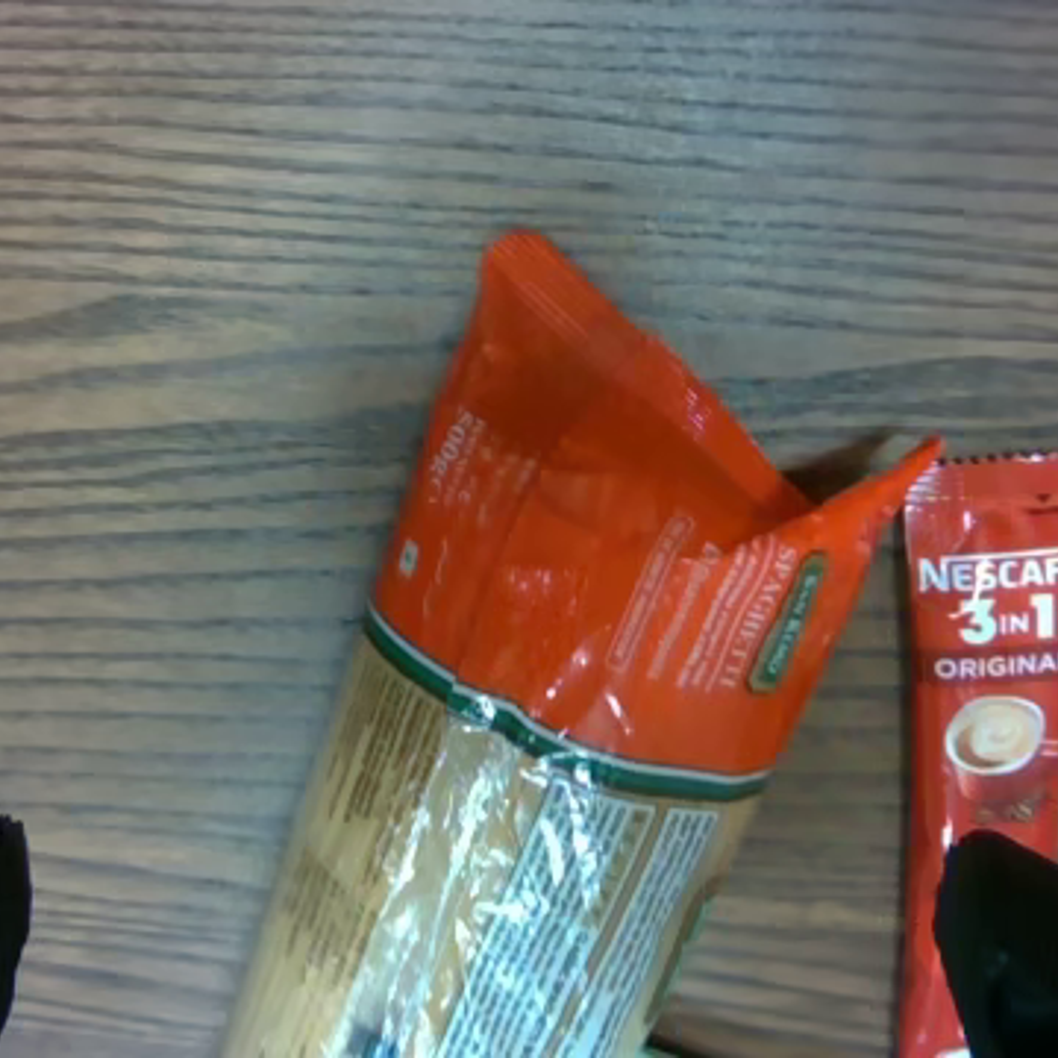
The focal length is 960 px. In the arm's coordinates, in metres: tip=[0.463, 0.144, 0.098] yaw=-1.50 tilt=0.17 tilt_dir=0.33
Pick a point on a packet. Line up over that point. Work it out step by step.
Packet: pixel (615, 592)
Where the gripper would land: (503, 646)
Offset right in the picture: about 0.017 m
Offset up in the picture: about 0.010 m
Picture right, in the arm's axes = (cos(yaw), sin(yaw)) = (cos(-1.50), sin(-1.50)) = (0.071, -0.997)
Picture up, in the arm's axes = (-sin(yaw), cos(yaw)) = (0.997, 0.071)
Move = offset right * picture right + offset up * picture up = 0.017 * (0.071, -0.997) + 0.010 * (0.997, 0.071) = (0.011, -0.016) m
Target = tip + move = (0.463, 0.144) + (0.011, -0.016) = (0.474, 0.128) m
Length of the move = sqrt(0.011^2 + (-0.016)^2) = 0.019 m
Lined up before moving (within 0.02 m)? 0.019 < 0.02, so yes
